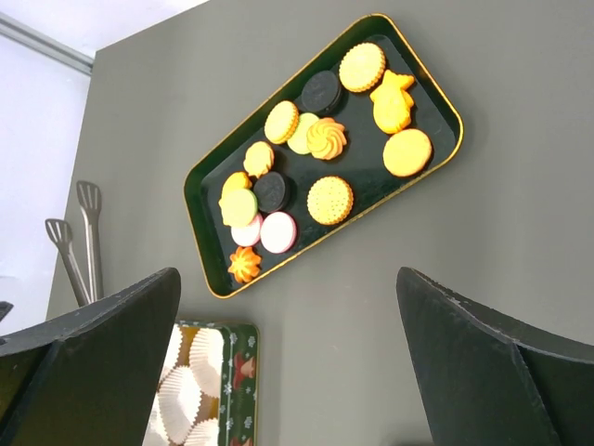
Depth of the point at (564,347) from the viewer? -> 7.0 centimetres
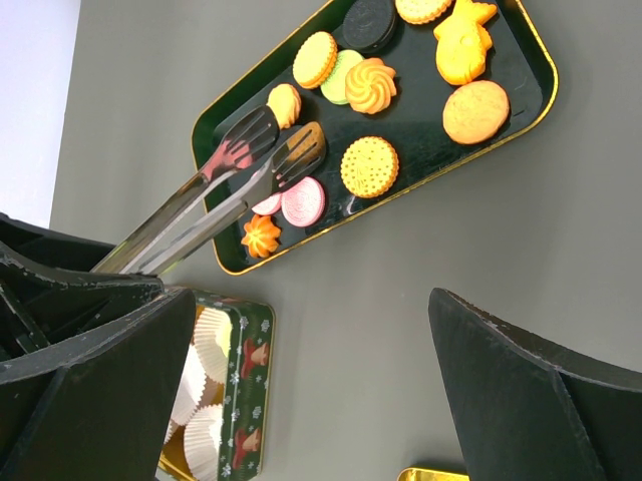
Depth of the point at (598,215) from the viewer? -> 23.2 centimetres
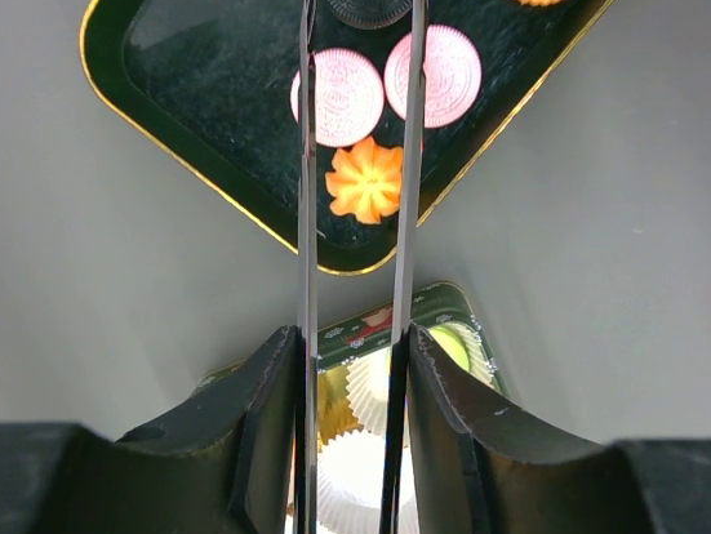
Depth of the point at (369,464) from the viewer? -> 27.5 centimetres
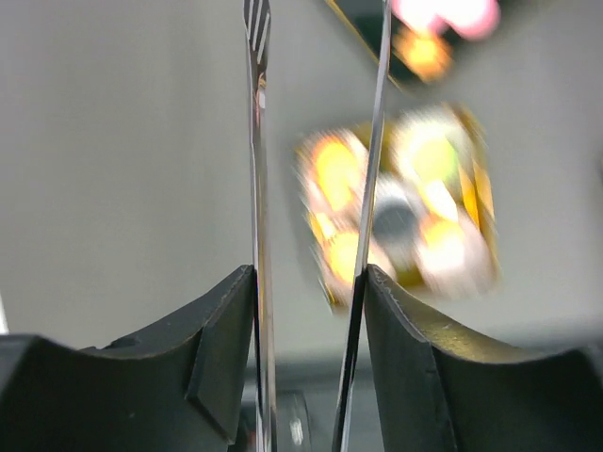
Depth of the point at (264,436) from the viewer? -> 43.0 centimetres
